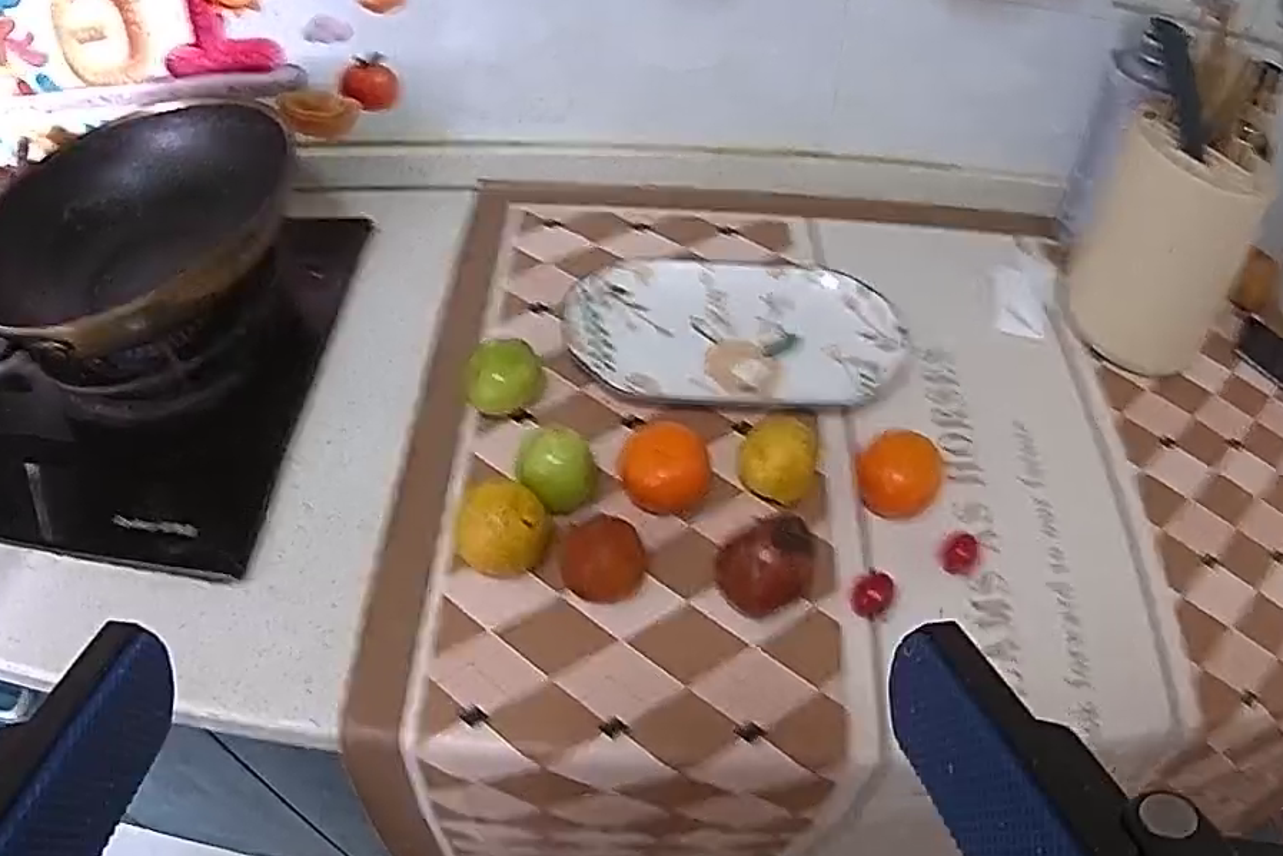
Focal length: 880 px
Input: To find the brown fruit @ [763, 571] in the image after spotting the yellow fruit @ [501, 520], should I look right or left?
Output: right
Input: If an opening were sized for the yellow fruit @ [501, 520] but the oval floral plate @ [651, 325] needed to pass through, would it be too wide or too narrow?
Output: too narrow
Input: Answer false or true: the yellow fruit @ [501, 520] would be the shorter one if set beside the oval floral plate @ [651, 325].
Output: true
Input: Copying the photo's arrangement of the brown fruit @ [763, 571] and the yellow fruit @ [501, 520] onto a shelf, which side would the yellow fruit @ [501, 520] occupy, left or right?
Output: left
